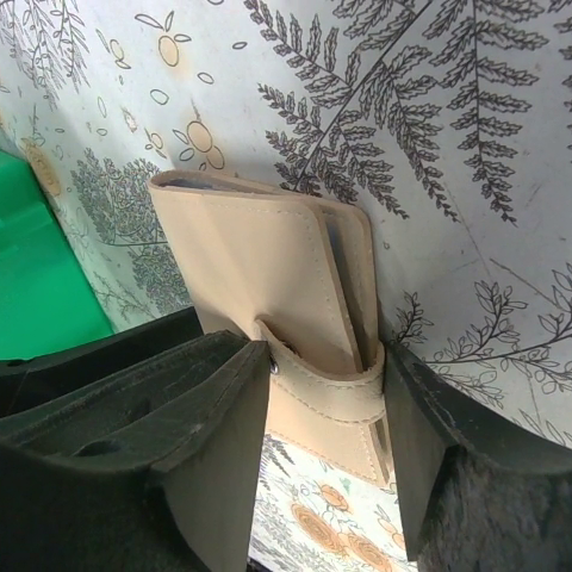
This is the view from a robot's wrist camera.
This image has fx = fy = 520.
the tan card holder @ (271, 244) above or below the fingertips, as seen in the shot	above
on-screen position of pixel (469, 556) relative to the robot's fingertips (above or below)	below
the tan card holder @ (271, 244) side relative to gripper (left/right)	left
